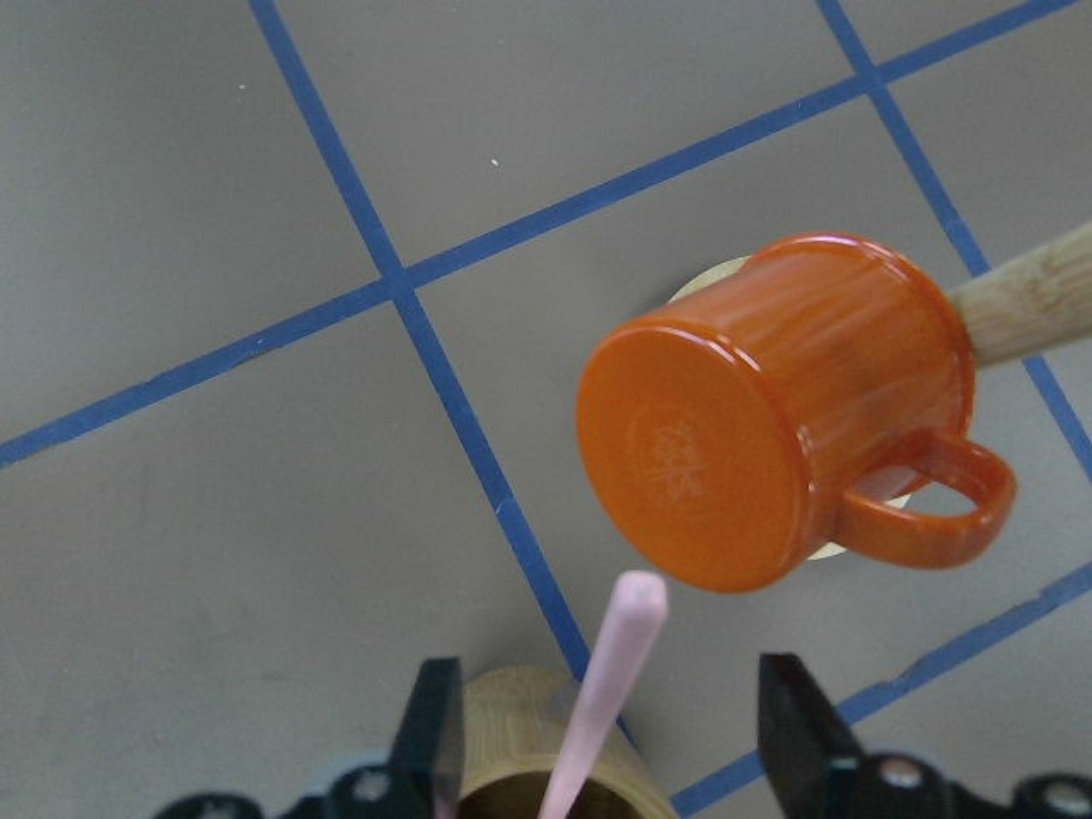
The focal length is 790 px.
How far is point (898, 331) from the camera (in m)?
0.177
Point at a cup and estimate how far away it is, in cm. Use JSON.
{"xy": [756, 413], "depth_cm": 15.6}
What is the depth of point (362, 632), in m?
0.309
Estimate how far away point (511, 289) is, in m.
0.333
